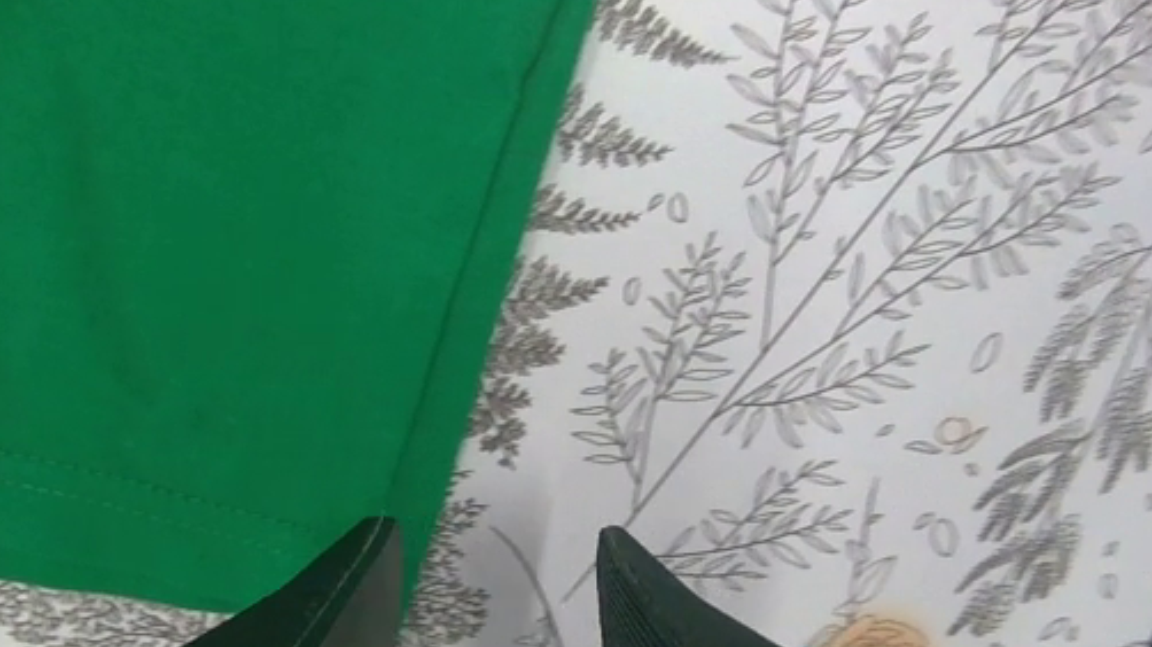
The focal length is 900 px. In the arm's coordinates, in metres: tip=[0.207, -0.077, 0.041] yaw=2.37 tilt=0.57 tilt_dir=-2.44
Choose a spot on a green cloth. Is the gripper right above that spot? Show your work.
Green cloth: at (164, 159)
Spot straight below the gripper: (484, 477)
Gap right in the image ≈ -0.055 m
Gap up in the image ≈ 0.061 m
Image right, in the arm's axes = (cos(yaw), sin(yaw)) = (cos(2.37), sin(2.37)) = (-0.717, 0.697)
Image up, in the arm's axes = (-sin(yaw), cos(yaw)) = (-0.697, -0.717)
Move = gap right × image right + gap up × image up = -0.055 × (-0.717, 0.697) + 0.061 × (-0.697, -0.717) = (-0.003, -0.082) m
New position = tip + move = (0.207, -0.077) + (-0.003, -0.082) = (0.204, -0.159) m
Length of the move = √((-0.003)² + (-0.082)²) = 0.082 m
Lined up (within 0.02 m)? 0.082 ≥ 0.02, so no
